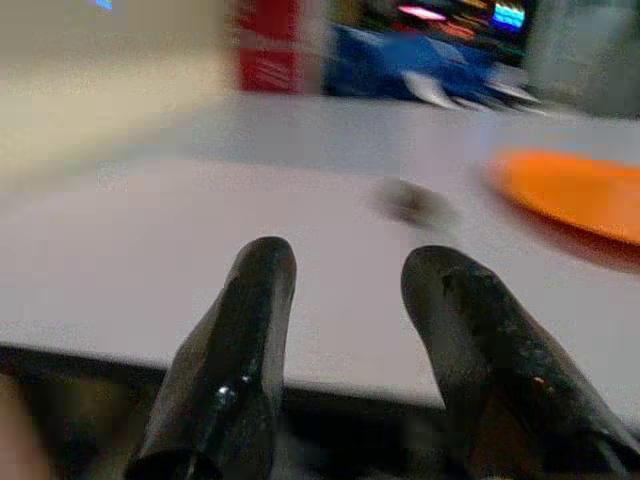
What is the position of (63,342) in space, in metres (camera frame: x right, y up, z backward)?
(-0.111, -0.045, -0.171)

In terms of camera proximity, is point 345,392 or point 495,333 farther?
point 345,392

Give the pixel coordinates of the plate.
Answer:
[575, 190]

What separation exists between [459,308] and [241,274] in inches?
1.56

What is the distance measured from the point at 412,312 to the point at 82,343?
14.8 centimetres

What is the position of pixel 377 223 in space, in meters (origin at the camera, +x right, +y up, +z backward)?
(0.039, 0.009, -0.290)

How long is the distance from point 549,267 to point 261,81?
75.2cm

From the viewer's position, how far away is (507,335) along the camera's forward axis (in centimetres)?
6.2

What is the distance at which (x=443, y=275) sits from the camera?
0.078 m

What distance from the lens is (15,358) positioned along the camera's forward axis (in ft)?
0.570

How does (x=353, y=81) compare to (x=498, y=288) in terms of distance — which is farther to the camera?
(x=353, y=81)

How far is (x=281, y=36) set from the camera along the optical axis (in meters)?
0.823

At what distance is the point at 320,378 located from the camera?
164mm

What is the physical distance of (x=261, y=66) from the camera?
84.8cm

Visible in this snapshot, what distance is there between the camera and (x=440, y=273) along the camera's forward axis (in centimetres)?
7.9

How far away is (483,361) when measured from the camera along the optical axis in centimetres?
6.2

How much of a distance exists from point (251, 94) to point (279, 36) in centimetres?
13.1

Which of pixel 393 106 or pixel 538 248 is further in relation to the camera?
pixel 393 106
